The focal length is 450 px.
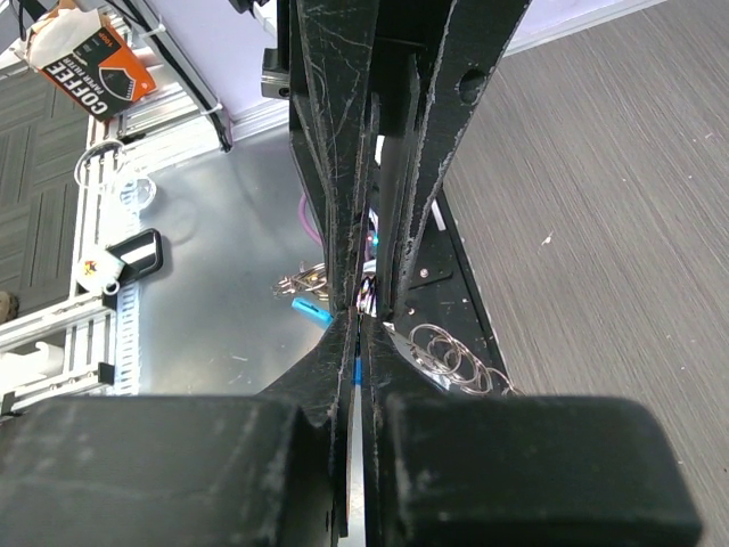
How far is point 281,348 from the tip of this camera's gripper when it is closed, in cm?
44.9

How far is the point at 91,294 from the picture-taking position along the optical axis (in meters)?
0.655

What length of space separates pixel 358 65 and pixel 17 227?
245.5 centimetres

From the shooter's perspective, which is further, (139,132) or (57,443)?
(139,132)

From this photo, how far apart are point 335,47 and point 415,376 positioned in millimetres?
83

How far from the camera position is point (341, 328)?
0.412 feet

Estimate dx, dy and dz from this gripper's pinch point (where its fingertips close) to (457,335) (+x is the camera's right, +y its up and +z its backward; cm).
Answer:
(11.1, -5.6, -38.1)

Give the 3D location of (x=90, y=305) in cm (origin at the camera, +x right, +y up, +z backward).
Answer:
(-40.7, -4.8, -65.2)

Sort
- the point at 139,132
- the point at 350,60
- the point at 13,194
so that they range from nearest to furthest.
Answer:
the point at 350,60 < the point at 139,132 < the point at 13,194

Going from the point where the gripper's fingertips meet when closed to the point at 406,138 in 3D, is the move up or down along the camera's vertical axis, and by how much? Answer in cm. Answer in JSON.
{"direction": "up", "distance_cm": 5.7}

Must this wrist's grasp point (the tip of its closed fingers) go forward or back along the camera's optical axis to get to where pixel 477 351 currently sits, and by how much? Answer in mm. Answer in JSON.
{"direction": "forward", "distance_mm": 368}

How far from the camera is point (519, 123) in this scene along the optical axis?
630 millimetres

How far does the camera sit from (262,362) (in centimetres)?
57.6

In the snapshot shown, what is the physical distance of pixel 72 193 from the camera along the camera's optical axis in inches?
78.41

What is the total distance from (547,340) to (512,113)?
1.097 feet

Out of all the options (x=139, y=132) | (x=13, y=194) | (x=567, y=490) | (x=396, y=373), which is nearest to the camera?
(x=567, y=490)

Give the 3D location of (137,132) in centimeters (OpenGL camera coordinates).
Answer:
(-42.7, 26.2, -82.5)

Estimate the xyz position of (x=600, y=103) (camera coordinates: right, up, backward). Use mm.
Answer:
(324, 235, -611)

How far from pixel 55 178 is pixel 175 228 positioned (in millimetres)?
1823

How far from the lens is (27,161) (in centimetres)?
216.5

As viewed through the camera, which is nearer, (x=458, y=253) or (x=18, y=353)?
(x=458, y=253)

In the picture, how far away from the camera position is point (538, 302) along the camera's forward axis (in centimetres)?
52.5

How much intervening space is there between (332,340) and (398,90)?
73 millimetres

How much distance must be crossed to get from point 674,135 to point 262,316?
0.587m

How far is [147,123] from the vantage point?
2.720 ft

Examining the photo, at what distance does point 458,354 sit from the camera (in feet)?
1.708

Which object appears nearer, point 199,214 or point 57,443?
point 57,443
